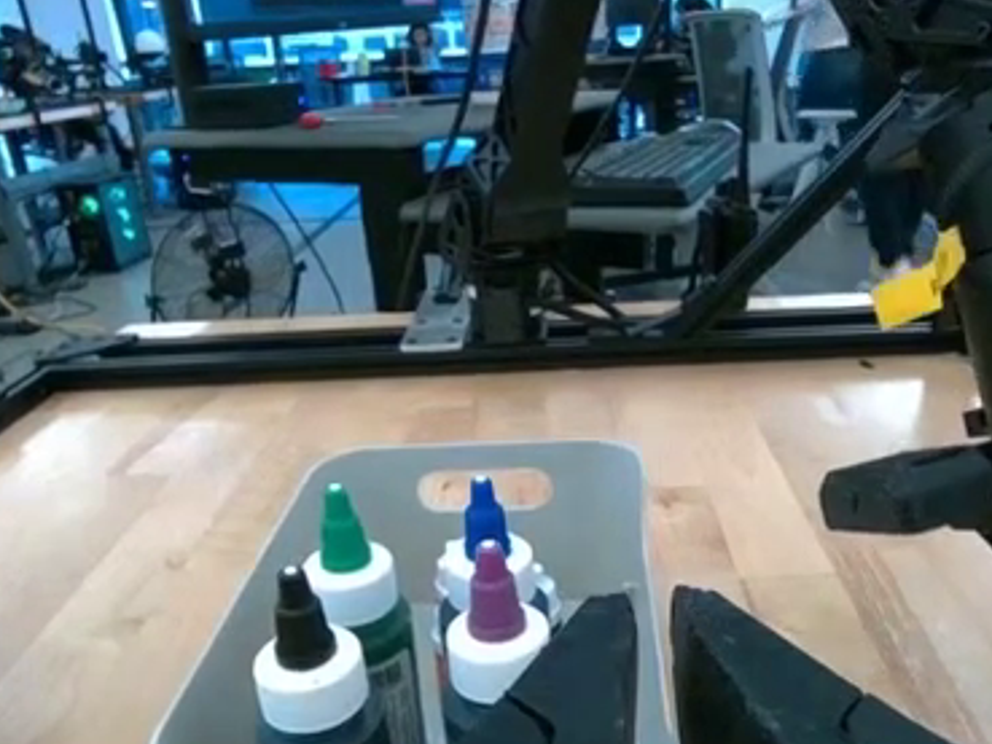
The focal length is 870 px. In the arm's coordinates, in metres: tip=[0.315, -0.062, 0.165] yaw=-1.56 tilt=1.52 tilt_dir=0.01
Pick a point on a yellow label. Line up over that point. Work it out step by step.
Yellow label: pixel (912, 294)
Spot straight below the gripper: below the picture
Gap right in the picture ≈ 0.113 m
Gap up in the picture ≈ 0.212 m
Picture right, in the arm's axes = (cos(yaw), sin(yaw)) = (cos(-1.56), sin(-1.56)) = (0.011, -1.000)
Picture up, in the arm's axes = (-sin(yaw), cos(yaw)) = (1.000, 0.011)
Move = gap right · picture right + gap up · picture up = 0.113 · (0.011, -1.000) + 0.212 · (1.000, 0.011) = (0.213, -0.111) m
New position = tip + move = (0.315, -0.062) + (0.213, -0.111) = (0.528, -0.173) m
Length of the move = √(0.213² + (-0.111)²) = 0.240 m
Lined up before moving (within 0.02 m)? 0.240 ≥ 0.02, so no
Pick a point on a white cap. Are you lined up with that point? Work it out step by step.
White cap: pixel (307, 696)
Spot straight below the gripper: below the picture
Gap right in the picture ≈ -0.076 m
Gap up in the picture ≈ 0.085 m
Picture right, in the arm's axes = (cos(yaw), sin(yaw)) = (cos(-1.56), sin(-1.56)) = (0.011, -1.000)
Picture up, in the arm's axes = (-sin(yaw), cos(yaw)) = (1.000, 0.011)
Move = gap right · picture right + gap up · picture up = -0.076 · (0.011, -1.000) + 0.085 · (1.000, 0.011) = (0.084, 0.077) m
New position = tip + move = (0.315, -0.062) + (0.084, 0.077) = (0.399, 0.015) m
Length of the move = √(0.084² + 0.077²) = 0.114 m
Lined up (within 0.02 m)? 0.114 ≥ 0.02, so no
